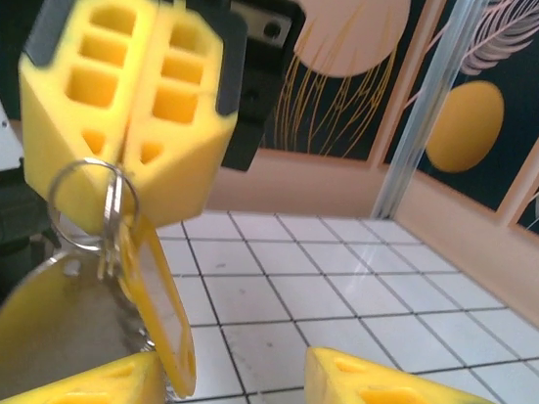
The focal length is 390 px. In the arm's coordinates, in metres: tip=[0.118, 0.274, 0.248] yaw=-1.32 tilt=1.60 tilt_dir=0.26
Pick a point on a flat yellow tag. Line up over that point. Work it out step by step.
Flat yellow tag: at (159, 307)
Going straight down, the gripper lands: below the picture
Gap right in the picture ≈ -0.020 m
Gap up in the picture ≈ -0.001 m
Picture right, in the arm's axes = (cos(yaw), sin(yaw)) = (cos(-1.32), sin(-1.32)) = (0.248, -0.969)
Picture up, in the arm's axes = (-sin(yaw), cos(yaw)) = (0.969, 0.248)
Move = gap right × picture right + gap up × picture up = -0.020 × (0.248, -0.969) + (-0.001) × (0.969, 0.248) = (-0.006, 0.019) m
New position = tip + move = (0.118, 0.274) + (-0.006, 0.019) = (0.112, 0.293) m
Length of the move = √((-0.006)² + 0.019²) = 0.01992 m
Already lined up (within 0.02 m)? 0.01992 < 0.02, so yes
